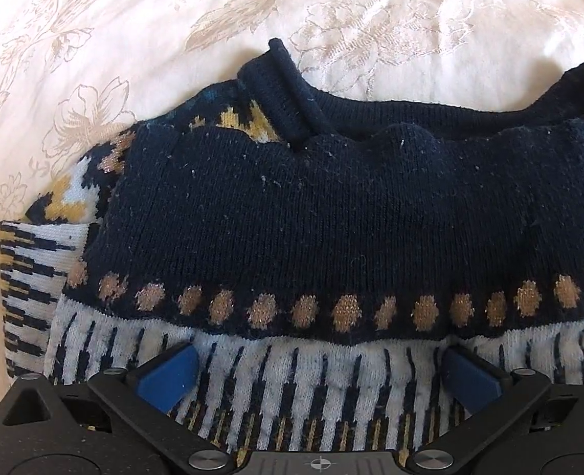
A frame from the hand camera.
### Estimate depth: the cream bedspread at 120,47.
Approx. 0.19 m

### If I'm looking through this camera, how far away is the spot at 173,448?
Approx. 0.06 m

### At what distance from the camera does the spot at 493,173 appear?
Approx. 0.13 m

